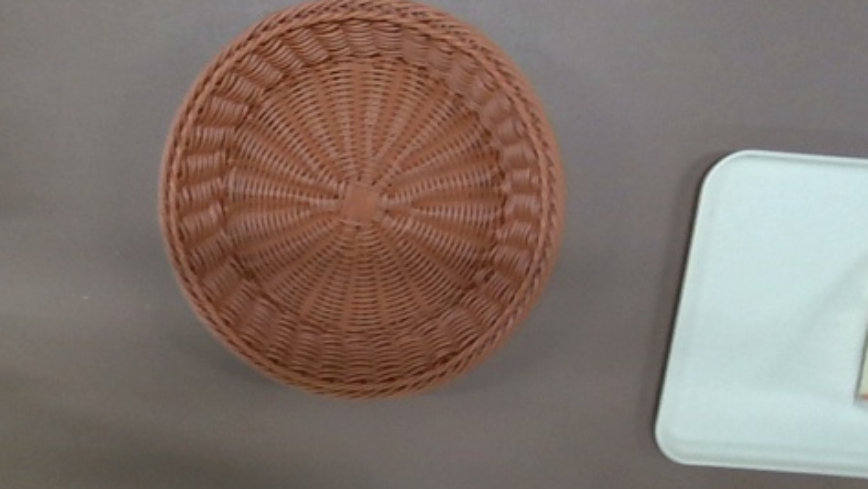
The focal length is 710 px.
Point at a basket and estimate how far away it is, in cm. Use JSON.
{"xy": [359, 184], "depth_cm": 55.1}
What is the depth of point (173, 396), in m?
0.619
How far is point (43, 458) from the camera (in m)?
0.637
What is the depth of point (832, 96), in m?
0.540
